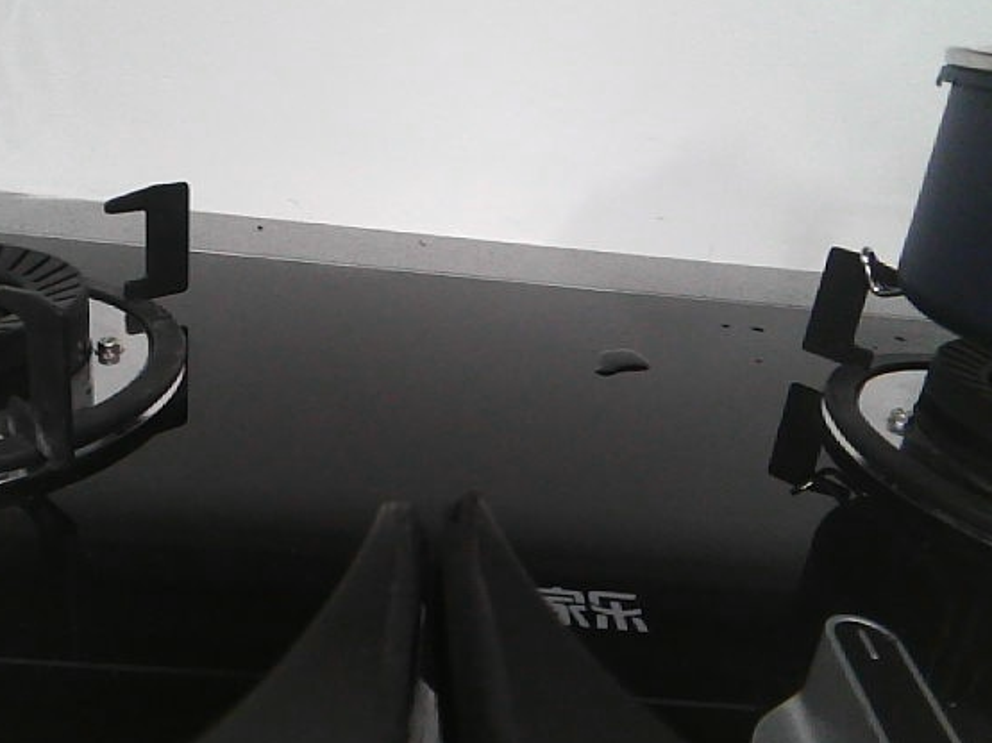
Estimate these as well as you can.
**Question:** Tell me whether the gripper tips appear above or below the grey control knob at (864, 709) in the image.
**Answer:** above

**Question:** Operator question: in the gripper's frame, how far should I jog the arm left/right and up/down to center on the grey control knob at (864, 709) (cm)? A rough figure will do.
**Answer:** 8 cm right; 6 cm down

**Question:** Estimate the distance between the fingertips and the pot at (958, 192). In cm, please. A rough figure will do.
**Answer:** 26 cm

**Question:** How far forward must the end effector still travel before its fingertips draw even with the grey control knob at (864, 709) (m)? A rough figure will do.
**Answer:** 0.04 m

